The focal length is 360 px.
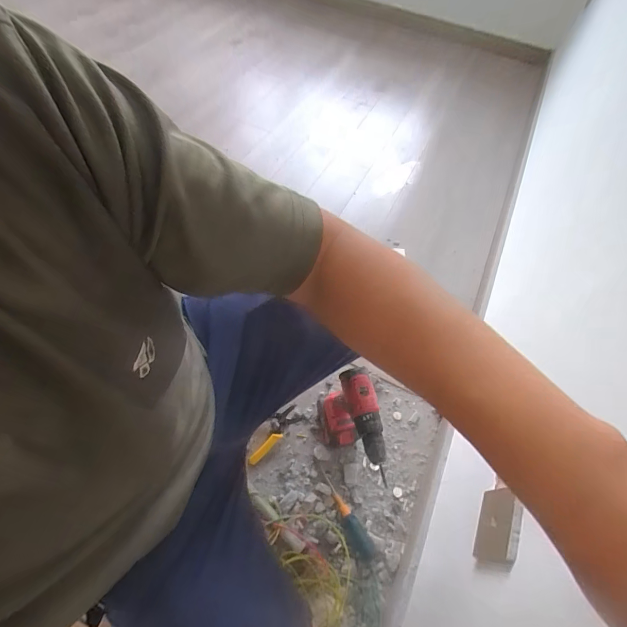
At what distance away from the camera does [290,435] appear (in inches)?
32.64

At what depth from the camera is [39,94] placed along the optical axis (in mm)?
165

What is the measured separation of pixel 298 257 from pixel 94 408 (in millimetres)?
160

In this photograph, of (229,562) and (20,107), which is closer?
(20,107)

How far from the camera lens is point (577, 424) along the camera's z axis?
0.17 m

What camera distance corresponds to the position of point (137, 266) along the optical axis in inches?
9.00

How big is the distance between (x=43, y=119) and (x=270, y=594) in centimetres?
55.9

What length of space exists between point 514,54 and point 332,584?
2.32m

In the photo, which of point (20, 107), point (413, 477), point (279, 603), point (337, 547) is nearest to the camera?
point (20, 107)

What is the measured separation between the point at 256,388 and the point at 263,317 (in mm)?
109

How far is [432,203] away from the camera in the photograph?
1.73 m

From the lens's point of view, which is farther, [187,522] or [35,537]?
[187,522]

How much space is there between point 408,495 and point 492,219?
4.726ft

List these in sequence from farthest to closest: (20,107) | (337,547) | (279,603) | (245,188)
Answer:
(337,547) > (279,603) > (245,188) > (20,107)

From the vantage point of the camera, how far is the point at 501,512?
1.513ft

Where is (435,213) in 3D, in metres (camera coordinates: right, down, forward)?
(0.598, -0.487, 1.743)

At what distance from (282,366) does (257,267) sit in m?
0.30

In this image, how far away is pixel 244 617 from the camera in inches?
18.04

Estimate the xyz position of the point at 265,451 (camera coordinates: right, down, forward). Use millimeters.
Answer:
(-107, 311, 802)

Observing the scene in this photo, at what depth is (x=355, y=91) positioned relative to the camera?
1.62m

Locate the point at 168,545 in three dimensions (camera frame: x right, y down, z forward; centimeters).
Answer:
(-19.4, 30.9, 47.5)

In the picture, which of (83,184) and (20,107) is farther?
(83,184)

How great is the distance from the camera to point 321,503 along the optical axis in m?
0.75
